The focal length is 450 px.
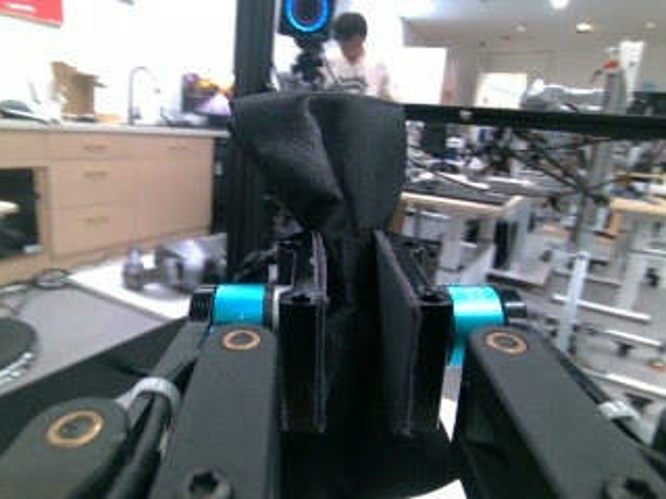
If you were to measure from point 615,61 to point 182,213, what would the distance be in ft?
8.545

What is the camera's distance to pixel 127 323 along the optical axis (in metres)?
1.975

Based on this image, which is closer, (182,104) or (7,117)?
(7,117)

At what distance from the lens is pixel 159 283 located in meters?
2.330

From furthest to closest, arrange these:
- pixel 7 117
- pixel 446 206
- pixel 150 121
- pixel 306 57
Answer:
pixel 150 121, pixel 7 117, pixel 446 206, pixel 306 57

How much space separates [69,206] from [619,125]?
2549 mm

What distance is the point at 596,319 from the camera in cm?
269.9

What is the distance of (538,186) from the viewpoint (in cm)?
190.4

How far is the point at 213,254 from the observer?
2362mm

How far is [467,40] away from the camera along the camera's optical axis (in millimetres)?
4713

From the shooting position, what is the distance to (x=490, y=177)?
1.845 metres

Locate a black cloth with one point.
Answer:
(325, 156)

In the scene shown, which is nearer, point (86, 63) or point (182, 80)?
point (86, 63)

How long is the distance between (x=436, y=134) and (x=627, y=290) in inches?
63.36

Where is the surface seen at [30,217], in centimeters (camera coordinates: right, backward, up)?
(-160.7, -227.9, 17.1)

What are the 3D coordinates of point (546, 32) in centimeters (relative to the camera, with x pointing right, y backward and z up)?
(204.4, -447.4, 209.7)

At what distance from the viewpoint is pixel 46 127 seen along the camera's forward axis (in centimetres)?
224.2

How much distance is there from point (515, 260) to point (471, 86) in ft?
8.059
